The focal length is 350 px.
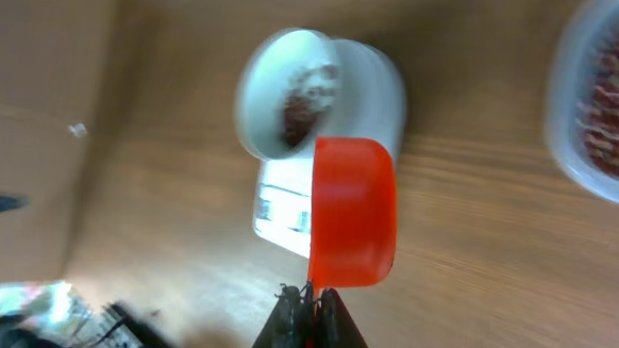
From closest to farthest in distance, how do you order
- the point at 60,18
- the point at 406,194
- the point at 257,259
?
the point at 406,194, the point at 257,259, the point at 60,18

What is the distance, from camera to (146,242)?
62.7 cm

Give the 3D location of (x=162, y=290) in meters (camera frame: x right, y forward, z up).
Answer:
(-0.242, 0.567, -0.191)

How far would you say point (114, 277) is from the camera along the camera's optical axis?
0.692 metres

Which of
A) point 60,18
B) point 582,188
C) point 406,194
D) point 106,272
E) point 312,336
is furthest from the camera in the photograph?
point 60,18

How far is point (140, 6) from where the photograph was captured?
81.2 centimetres

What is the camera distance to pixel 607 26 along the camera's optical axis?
0.588 feet

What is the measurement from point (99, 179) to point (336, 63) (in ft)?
2.488

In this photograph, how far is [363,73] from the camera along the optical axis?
12.40 inches

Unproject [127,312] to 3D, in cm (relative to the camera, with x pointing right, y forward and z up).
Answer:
(-33.6, 63.6, -25.5)

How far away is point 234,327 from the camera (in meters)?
0.439

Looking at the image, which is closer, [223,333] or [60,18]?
[223,333]

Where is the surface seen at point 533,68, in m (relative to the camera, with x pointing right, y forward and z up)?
(0.173, 0.262, 0.081)

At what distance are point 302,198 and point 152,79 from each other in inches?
20.20

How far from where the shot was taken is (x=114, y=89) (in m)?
0.847

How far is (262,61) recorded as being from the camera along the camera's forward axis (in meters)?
0.343

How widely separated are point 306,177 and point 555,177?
0.214 m

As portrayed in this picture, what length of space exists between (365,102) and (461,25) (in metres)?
0.109

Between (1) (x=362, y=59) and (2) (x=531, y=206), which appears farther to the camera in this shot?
(1) (x=362, y=59)

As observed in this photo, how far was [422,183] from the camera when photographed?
305 millimetres

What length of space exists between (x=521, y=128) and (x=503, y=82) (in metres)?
0.042

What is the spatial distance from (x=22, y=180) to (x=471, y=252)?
39.26 inches

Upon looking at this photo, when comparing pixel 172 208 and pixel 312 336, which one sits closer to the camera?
pixel 312 336
